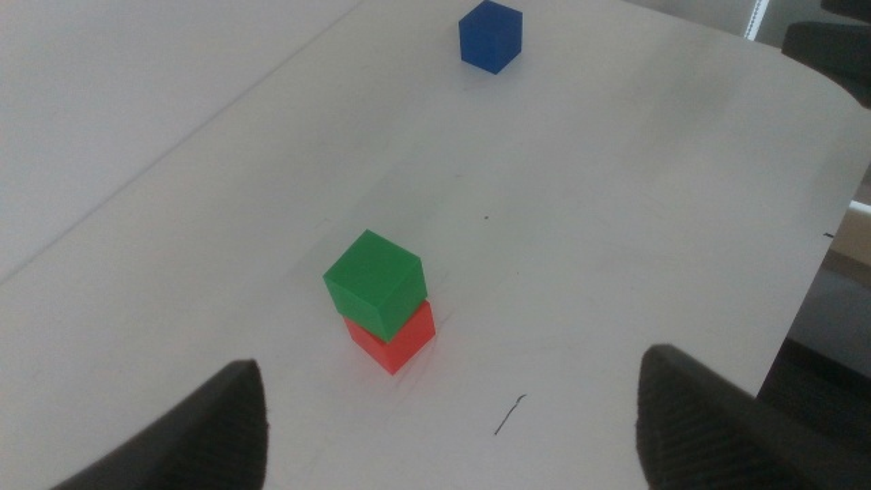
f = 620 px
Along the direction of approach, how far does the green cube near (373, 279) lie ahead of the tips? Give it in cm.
28.5 centimetres from the fingertips.
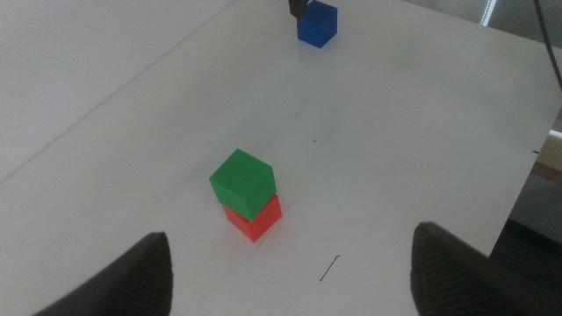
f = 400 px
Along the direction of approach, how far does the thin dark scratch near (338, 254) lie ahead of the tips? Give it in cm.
30.5 centimetres from the fingertips.
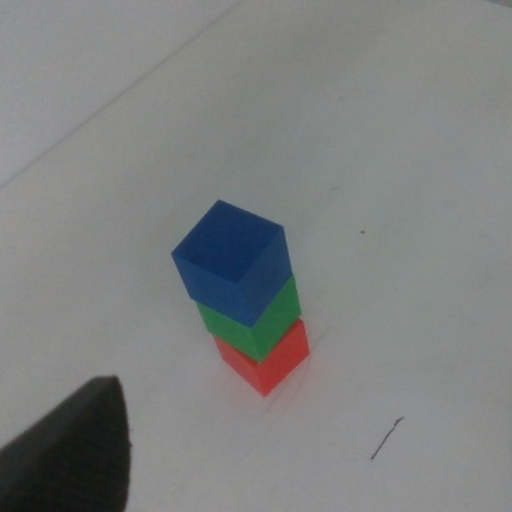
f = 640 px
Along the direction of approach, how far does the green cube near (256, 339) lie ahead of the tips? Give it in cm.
27.6 centimetres from the fingertips.
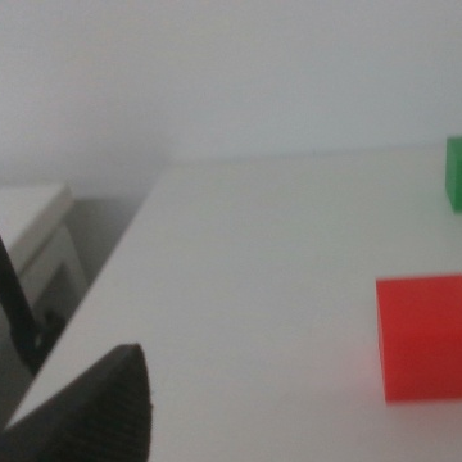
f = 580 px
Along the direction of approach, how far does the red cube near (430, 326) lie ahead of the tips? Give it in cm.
16.7 centimetres from the fingertips.
